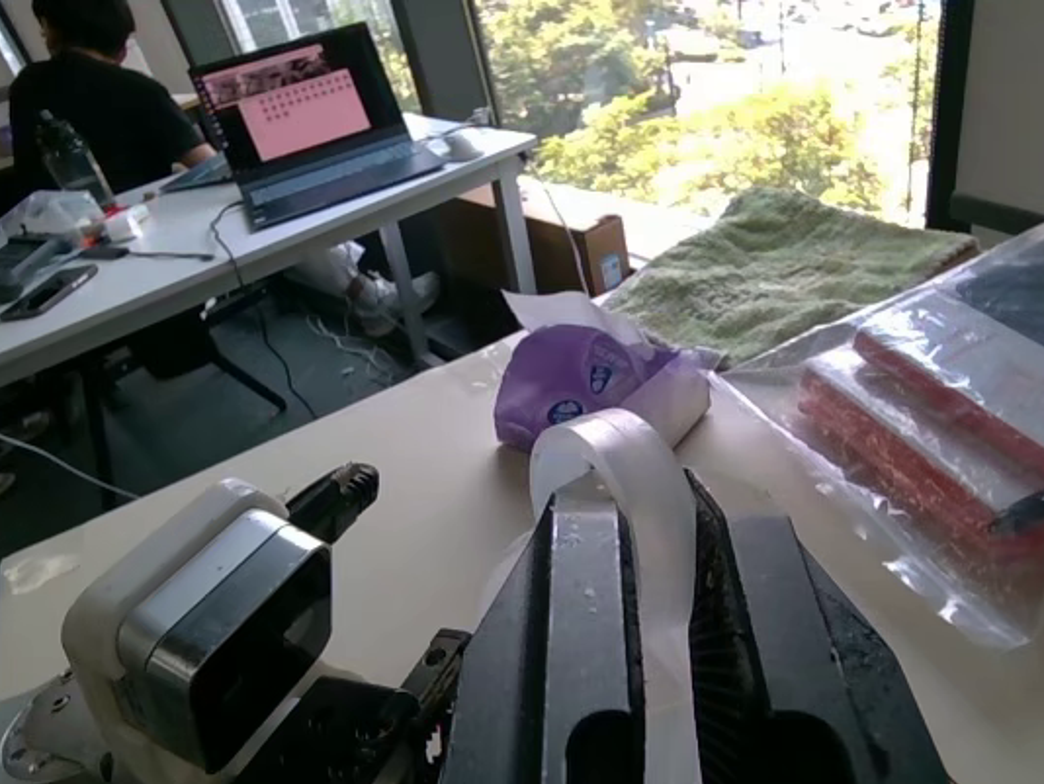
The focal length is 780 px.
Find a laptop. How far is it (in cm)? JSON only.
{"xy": [304, 118], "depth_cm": 141.6}
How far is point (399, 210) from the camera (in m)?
1.301
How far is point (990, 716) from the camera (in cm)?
32.8
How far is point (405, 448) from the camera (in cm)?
57.6
